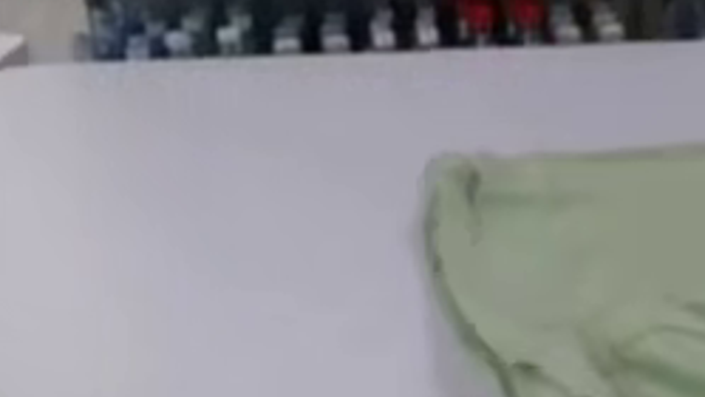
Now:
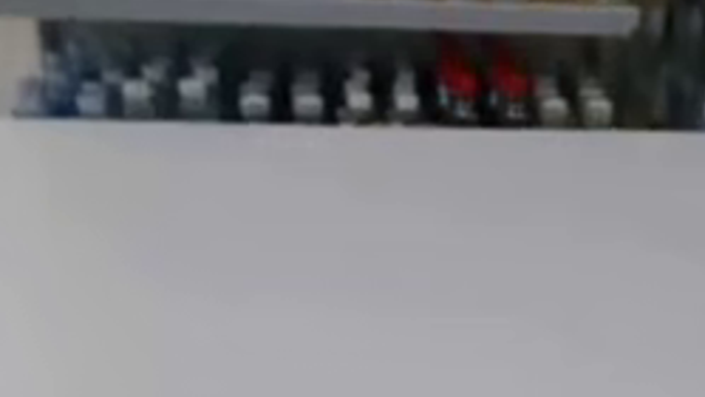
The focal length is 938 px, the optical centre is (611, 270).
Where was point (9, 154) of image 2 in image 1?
[85, 91]
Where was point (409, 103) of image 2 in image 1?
[429, 37]
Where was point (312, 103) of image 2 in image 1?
[340, 42]
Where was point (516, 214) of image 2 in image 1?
[506, 116]
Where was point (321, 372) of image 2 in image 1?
[345, 238]
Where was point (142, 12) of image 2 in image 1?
out of view
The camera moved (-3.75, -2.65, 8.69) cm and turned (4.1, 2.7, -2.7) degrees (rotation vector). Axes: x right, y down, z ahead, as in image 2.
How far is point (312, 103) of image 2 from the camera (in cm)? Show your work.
In image 1: (340, 42)
Lens distortion: small
Corrected for the turn = (340, 42) rotated by (-4.1, -2.7, 2.7) degrees = (305, 96)
Parallax in x = 305 - 312 = -7 px, too small to triangulate
Depth ≈ 135.6 cm
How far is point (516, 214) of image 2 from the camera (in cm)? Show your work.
In image 1: (506, 116)
Lens distortion: small
Corrected for the turn = (506, 116) rotated by (-4.1, -2.7, 2.7) degrees = (468, 178)
Parallax in x = 468 - 516 = -48 px
Pixels from centre = 468 - 611 = -143 px
Depth = (focal length × move right - pixels from centre × move ahead) / parallax = (938 × (-3.75) - (-143) × 8.69) / (-48) = (-3517.5 - (-1242.67)) / (-48) = -2274.83 / (-48) = 47.4 cm
